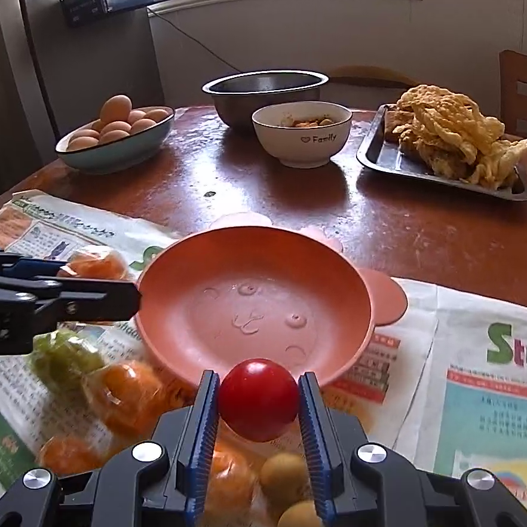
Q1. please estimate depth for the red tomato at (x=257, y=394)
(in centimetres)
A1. 10.7 centimetres from the camera.

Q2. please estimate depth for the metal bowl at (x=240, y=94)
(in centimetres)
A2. 42.9 centimetres from the camera.

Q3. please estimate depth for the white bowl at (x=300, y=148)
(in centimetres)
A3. 36.3 centimetres from the camera.

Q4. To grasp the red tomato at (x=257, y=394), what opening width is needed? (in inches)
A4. Around 1.0 inches, I'd say.

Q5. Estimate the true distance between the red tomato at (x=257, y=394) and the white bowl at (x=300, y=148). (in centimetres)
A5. Somewhere around 31.7 centimetres.

